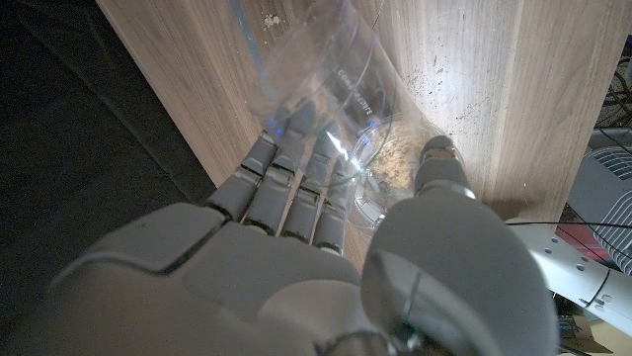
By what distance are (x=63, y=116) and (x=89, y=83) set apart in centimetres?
7.0

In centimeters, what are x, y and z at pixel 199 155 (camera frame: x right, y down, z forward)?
(-28.9, -6.7, 53.0)

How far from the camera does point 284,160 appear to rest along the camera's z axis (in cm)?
12.1

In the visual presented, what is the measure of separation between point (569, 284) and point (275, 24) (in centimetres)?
51.2

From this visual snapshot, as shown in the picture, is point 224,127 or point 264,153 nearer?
point 264,153

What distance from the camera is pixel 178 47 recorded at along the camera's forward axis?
0.389 metres

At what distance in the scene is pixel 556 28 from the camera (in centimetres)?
26.1

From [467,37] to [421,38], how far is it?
0.185 feet

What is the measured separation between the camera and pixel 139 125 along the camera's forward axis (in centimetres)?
43.8

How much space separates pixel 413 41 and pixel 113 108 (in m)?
0.520

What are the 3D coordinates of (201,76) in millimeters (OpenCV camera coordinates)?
(-220, -188, 410)

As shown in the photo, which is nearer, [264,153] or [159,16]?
[264,153]

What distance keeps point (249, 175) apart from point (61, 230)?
420 millimetres

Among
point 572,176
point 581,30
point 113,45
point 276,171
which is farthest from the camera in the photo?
point 113,45

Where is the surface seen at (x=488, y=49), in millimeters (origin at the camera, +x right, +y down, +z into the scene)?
(221, -164, 287)

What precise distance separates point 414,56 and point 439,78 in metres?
0.048

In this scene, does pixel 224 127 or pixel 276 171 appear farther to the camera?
pixel 224 127

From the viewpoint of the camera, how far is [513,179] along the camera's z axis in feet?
1.235

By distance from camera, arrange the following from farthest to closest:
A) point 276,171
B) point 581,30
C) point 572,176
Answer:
1. point 572,176
2. point 581,30
3. point 276,171

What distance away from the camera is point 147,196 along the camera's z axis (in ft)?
1.429

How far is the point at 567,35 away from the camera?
0.262 meters

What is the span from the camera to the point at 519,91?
304mm

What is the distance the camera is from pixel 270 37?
1.128 feet
